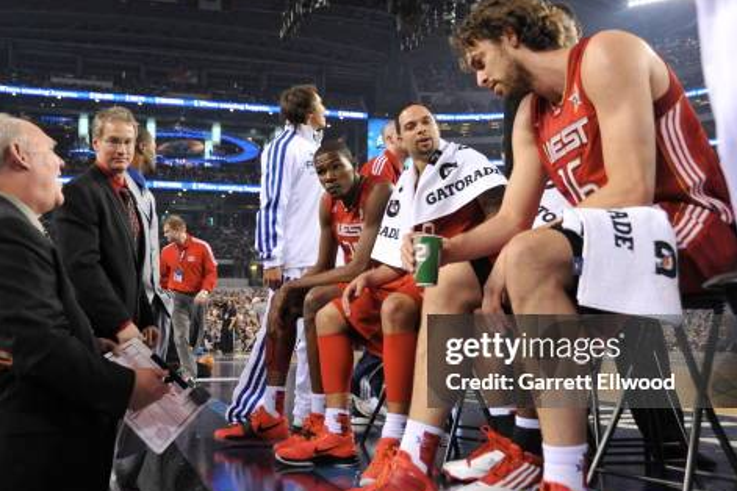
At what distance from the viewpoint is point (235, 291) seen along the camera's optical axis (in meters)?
19.8

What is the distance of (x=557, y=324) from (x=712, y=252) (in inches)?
15.3

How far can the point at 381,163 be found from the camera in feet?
14.4

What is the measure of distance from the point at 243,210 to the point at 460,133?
9253mm

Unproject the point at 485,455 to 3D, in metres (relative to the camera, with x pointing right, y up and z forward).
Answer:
(0.40, -0.71, 2.48)

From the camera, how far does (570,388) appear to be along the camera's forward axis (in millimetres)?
1625

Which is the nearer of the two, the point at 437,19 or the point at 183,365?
the point at 183,365

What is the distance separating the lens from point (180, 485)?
2996 millimetres

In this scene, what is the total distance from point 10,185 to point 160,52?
2515 cm

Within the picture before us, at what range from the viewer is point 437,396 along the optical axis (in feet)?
6.46

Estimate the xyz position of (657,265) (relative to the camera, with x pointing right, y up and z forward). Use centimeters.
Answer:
(56, -4, 143)

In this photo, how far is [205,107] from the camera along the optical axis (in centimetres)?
2651

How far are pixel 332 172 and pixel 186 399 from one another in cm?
153

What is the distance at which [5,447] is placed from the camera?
5.02 ft

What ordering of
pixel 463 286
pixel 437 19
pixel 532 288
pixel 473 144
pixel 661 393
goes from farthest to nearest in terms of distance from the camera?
pixel 473 144 > pixel 437 19 > pixel 661 393 > pixel 463 286 > pixel 532 288

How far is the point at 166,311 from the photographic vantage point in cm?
343

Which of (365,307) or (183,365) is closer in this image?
(365,307)

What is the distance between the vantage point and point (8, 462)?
1525 millimetres

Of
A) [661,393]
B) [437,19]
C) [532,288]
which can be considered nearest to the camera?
[532,288]

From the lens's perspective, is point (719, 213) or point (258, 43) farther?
point (258, 43)

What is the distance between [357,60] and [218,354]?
629 inches

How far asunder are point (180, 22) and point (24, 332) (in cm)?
2446

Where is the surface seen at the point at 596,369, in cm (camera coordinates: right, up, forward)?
(73, -40, 235)
